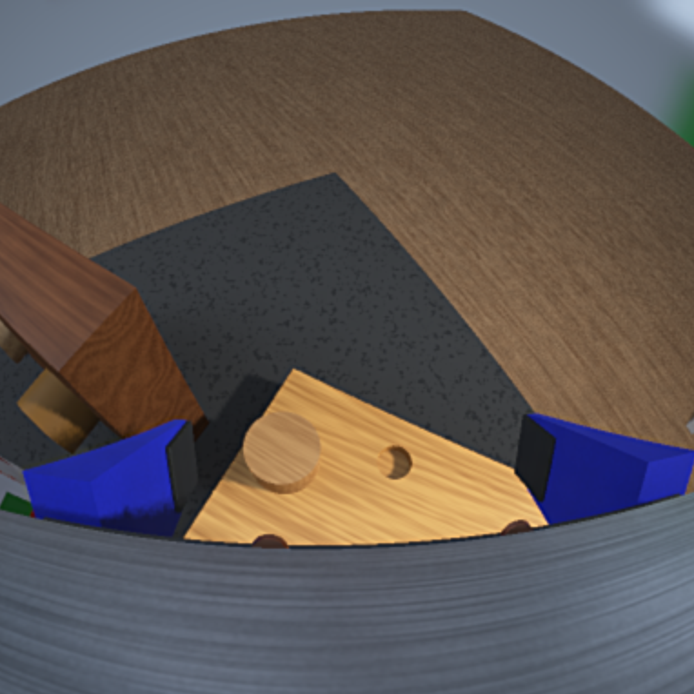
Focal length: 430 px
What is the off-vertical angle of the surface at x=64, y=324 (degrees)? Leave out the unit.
90
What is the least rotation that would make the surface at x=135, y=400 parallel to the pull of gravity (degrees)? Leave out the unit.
0
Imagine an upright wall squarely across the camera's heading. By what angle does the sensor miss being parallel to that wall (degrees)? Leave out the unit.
58
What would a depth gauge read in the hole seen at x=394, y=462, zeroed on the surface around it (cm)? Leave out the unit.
0.9
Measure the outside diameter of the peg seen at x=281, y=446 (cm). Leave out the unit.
4.2
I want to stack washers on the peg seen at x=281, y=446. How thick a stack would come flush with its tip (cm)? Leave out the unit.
2.5
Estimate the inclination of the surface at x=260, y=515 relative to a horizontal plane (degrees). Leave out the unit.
0
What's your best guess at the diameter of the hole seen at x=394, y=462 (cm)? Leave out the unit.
2.2
